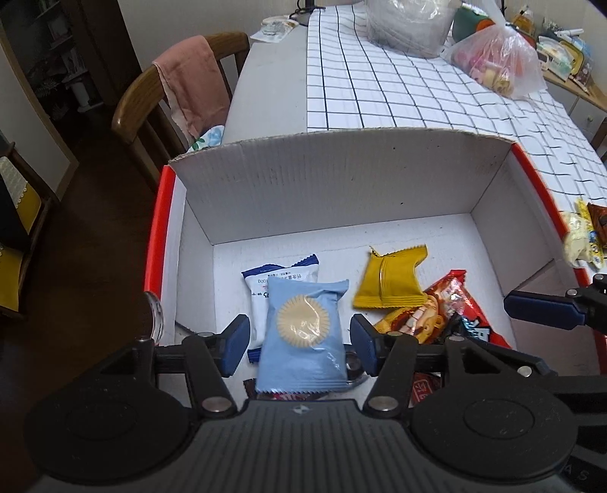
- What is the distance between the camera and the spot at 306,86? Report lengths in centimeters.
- Maybe 39.2 cm.
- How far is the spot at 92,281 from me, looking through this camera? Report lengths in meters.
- About 1.031 m.
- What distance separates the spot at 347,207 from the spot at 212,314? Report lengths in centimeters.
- The distance is about 14.4 cm.
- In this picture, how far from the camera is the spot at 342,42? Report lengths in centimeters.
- 49.8 cm.
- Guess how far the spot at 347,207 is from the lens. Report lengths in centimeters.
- 23.9 cm or so.
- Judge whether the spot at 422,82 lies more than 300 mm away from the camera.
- yep
